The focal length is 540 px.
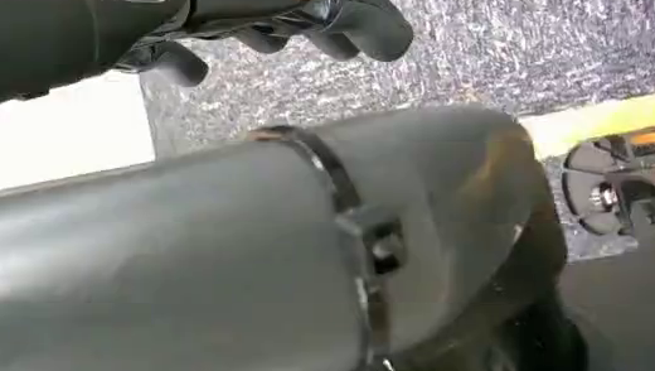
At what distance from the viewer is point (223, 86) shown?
3.131 ft

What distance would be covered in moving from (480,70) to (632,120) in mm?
163

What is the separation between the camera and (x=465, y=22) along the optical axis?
0.64 metres

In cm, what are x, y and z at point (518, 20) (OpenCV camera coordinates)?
(20.1, -17.5, 59.6)

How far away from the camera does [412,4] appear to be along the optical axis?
67.4cm

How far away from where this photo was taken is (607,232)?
1.879 ft

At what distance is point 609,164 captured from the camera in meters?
0.56

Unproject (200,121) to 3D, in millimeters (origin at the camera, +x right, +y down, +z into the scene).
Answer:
(-244, -122, 1016)

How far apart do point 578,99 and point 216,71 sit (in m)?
0.61

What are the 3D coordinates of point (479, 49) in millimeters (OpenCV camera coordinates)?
(170, -154, 631)

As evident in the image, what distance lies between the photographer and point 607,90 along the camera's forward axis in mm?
556

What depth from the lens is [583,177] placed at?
1.883 ft

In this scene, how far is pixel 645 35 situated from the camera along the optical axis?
1.724 ft

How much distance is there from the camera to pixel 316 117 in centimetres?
81.4
